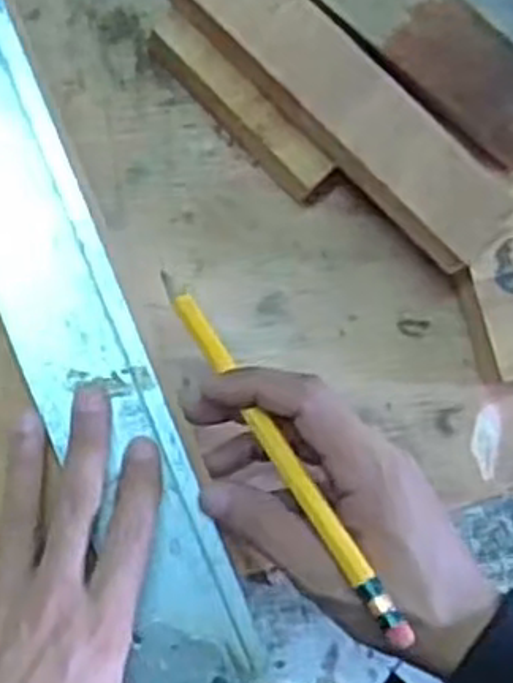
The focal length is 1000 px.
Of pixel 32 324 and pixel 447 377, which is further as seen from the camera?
pixel 447 377

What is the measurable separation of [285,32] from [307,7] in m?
0.015

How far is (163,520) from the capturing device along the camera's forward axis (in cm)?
40.1

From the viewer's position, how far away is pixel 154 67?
0.471 metres

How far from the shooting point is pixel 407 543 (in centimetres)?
37.5

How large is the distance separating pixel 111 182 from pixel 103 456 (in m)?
0.140

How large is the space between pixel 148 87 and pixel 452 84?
13.4 cm

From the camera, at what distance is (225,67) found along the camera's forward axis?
0.451 m

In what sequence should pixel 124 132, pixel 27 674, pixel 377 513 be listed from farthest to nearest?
pixel 124 132 > pixel 377 513 > pixel 27 674

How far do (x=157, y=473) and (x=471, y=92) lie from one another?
0.210 m

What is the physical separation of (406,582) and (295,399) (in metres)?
0.079

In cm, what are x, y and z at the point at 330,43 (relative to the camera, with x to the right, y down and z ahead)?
(2.9, -12.5, 44.2)

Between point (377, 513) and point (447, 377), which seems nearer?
point (377, 513)

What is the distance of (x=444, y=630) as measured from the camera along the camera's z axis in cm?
37.6

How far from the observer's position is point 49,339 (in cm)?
40.1

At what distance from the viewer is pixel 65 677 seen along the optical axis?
13.32 inches

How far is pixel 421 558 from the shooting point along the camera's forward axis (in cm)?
37.6

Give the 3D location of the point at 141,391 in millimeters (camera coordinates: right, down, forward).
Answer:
(-47, 21, 405)

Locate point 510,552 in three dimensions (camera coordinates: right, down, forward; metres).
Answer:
(0.117, 0.099, 0.479)

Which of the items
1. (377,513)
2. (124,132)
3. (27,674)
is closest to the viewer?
(27,674)

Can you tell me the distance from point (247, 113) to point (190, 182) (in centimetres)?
4.1

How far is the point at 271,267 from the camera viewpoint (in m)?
0.469
